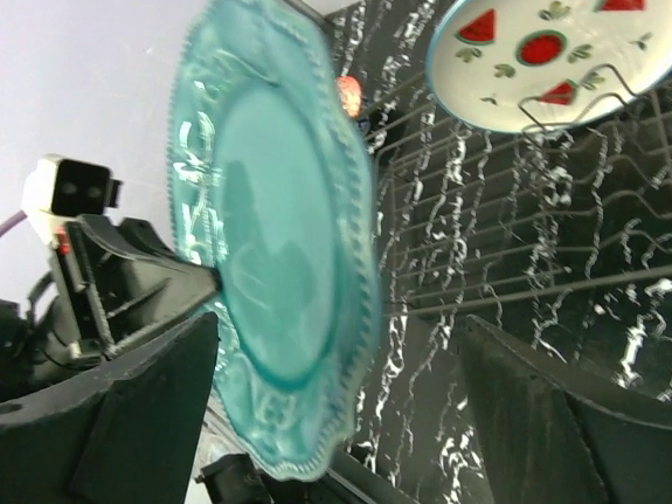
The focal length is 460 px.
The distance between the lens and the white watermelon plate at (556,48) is 393 mm.
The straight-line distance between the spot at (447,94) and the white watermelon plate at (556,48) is 99 mm.
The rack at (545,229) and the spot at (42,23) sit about 701 mm from each other.
